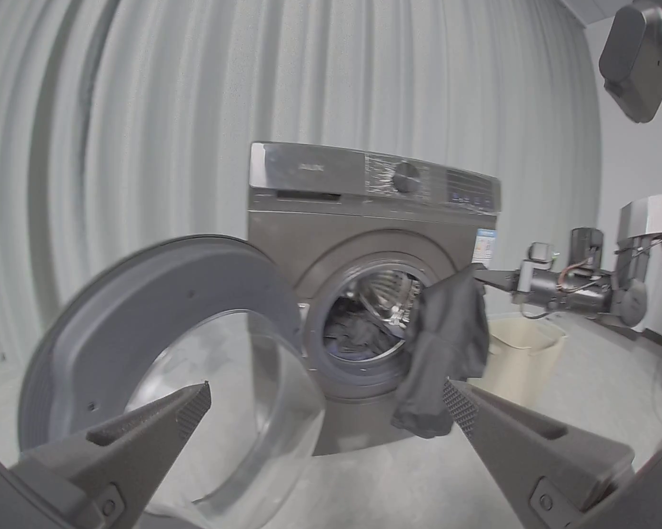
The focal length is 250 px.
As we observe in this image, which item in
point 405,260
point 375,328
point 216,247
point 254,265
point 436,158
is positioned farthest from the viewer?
point 436,158

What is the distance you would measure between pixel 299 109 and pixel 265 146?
21.99 inches

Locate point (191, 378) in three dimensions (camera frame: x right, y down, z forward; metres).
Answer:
(-0.137, 0.114, 0.213)

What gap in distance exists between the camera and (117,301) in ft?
0.477

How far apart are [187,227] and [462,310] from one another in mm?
902

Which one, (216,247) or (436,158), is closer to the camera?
(216,247)

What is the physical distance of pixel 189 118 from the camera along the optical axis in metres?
0.723

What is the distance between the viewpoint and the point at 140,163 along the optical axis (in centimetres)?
71.7

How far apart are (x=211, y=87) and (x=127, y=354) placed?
93.8cm

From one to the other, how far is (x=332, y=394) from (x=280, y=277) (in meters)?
0.383

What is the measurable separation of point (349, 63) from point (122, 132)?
2.996ft

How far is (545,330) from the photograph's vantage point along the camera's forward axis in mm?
868

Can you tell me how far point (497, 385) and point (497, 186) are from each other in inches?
26.91

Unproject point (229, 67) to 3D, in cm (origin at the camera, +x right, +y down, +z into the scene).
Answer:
(-36.0, -71.3, 70.5)

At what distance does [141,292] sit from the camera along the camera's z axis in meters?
0.163

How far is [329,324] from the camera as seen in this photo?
74.4 cm

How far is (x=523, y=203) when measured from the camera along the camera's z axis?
1.207 metres

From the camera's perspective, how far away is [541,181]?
3.944 feet

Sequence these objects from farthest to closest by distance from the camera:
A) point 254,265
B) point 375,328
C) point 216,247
point 375,328, point 254,265, point 216,247

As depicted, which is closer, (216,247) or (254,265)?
(216,247)

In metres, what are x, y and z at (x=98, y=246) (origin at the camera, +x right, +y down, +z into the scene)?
(-0.908, -0.067, 0.739)

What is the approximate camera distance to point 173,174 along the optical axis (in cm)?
76.6

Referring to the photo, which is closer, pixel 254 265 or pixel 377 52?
pixel 254 265
